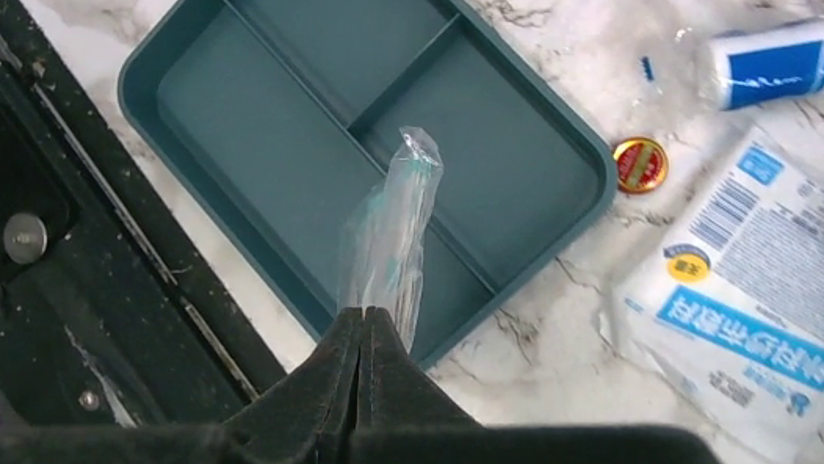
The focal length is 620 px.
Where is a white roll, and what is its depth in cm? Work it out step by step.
Location: (816, 55)
Edge pixels: (789, 24), (800, 94)
Apparent size = √((800 − 789)² + (94 − 24)²) = 71 px
Real size ≈ 2.9 cm
Depth = focal length × real size ÷ apparent size = 620 × 2.9 ÷ 71 = 25.3 cm
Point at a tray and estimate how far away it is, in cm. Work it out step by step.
Location: (318, 39)
Edge pixels: (240, 248), (475, 13)
Apparent size = √((475 − 240)² + (248 − 13)²) = 332 px
Real size ≈ 15.7 cm
Depth = focal length × real size ÷ apparent size = 620 × 15.7 ÷ 332 = 29.3 cm
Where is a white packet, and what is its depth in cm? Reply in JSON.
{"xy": [754, 309], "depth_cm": 25.9}
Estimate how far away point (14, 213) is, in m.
0.357
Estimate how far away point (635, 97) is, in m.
0.283
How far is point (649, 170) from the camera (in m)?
0.274
